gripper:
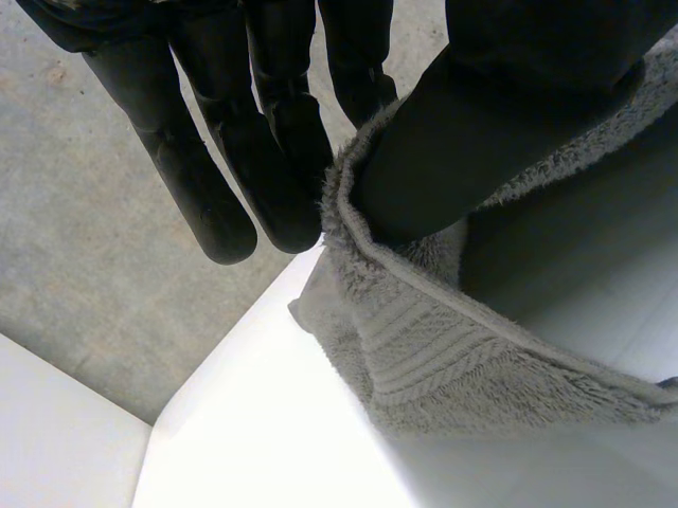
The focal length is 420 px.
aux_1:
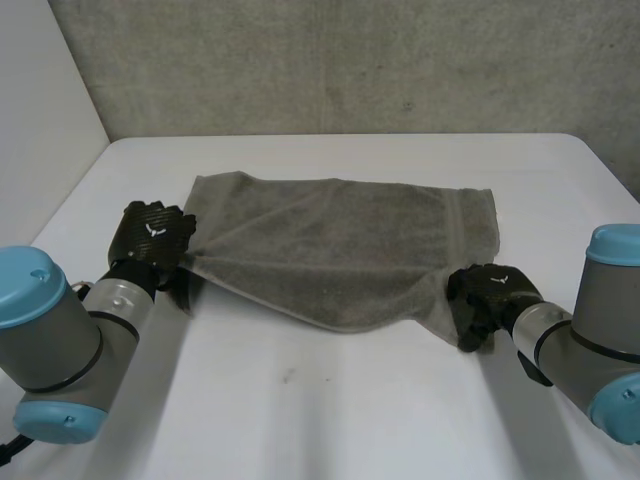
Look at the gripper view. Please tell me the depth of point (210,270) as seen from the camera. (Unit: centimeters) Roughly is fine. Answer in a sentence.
The camera is separated from point (210,270) by 64 centimeters.
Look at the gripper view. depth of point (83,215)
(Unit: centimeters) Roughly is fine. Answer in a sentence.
Along the camera's viewing axis, point (83,215) is 58 centimeters out.
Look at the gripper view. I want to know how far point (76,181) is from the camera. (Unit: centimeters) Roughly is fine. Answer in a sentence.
The depth of point (76,181) is 57 centimeters.
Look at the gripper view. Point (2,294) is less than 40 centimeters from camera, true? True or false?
False
